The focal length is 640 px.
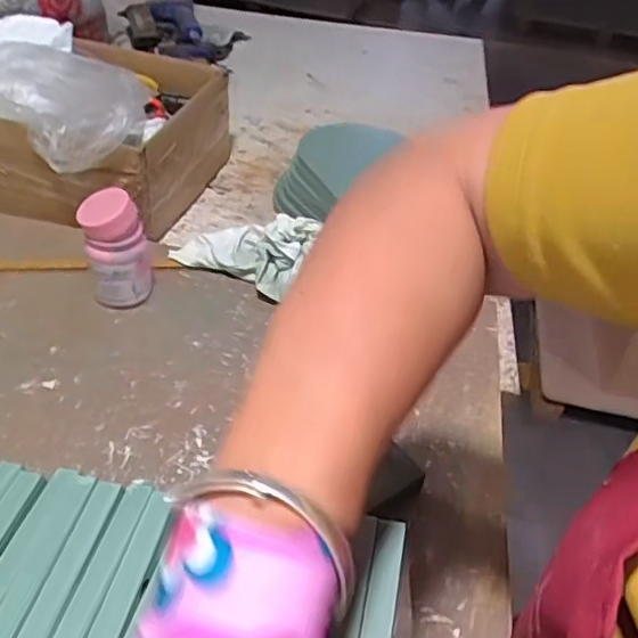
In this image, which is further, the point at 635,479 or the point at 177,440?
the point at 177,440

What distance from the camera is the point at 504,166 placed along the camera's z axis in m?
0.255

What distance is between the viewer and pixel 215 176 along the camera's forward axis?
89.5 cm

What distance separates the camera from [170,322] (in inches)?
24.70

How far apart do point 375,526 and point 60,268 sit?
0.507 metres

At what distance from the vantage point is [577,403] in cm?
159.0

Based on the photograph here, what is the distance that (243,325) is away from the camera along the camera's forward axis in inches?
24.89

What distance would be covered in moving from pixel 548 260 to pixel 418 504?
11.98 inches

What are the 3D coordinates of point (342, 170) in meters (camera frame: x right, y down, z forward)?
(0.026, -0.169, 0.724)

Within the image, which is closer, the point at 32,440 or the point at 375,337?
the point at 375,337

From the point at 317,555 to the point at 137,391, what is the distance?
0.403 m

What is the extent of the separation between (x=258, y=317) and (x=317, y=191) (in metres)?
0.187

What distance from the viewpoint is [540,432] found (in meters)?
1.847

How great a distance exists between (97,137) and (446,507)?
0.500 metres

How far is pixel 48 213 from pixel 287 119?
0.448 metres

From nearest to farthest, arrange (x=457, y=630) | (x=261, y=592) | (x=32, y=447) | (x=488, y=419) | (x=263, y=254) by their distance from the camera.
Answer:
(x=261, y=592)
(x=457, y=630)
(x=32, y=447)
(x=488, y=419)
(x=263, y=254)

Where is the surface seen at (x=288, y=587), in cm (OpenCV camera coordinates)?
(-0.8, 7.5, 17.9)

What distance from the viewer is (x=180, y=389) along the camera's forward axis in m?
0.561

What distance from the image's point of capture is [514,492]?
72.12 inches

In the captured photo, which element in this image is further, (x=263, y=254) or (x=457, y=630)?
(x=263, y=254)

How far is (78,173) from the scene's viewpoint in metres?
0.688

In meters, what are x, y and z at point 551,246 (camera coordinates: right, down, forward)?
(0.084, -0.026, 0.230)

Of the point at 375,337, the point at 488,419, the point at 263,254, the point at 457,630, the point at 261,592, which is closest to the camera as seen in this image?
the point at 261,592
